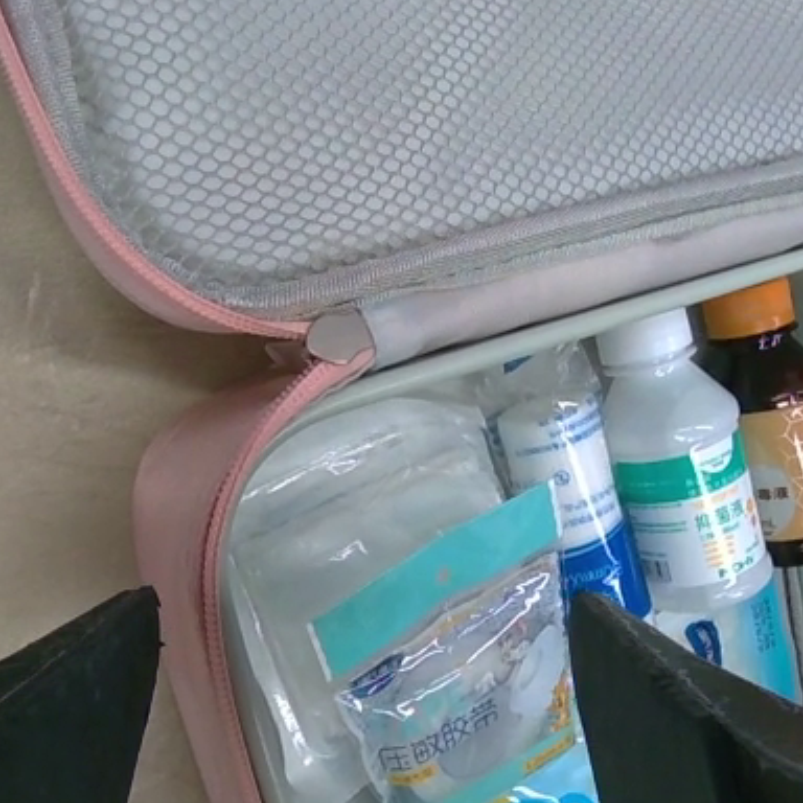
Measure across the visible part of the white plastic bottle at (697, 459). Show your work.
Actual size ≈ 4.1 cm
Edge pixels: (616, 476), (743, 450)
Apparent size = √((743 - 616)² + (476 - 450)²) = 130 px
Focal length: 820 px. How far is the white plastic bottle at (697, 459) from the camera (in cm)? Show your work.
Depth = focal length × actual size / apparent size = 820 × 4.1 / 130 = 25.9 cm
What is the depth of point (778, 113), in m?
0.21
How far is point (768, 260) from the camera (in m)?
0.22
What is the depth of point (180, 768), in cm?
23.4
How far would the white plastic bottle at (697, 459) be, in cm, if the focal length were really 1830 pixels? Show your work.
Depth = focal length × actual size / apparent size = 1830 × 4.1 / 130 = 57.7 cm
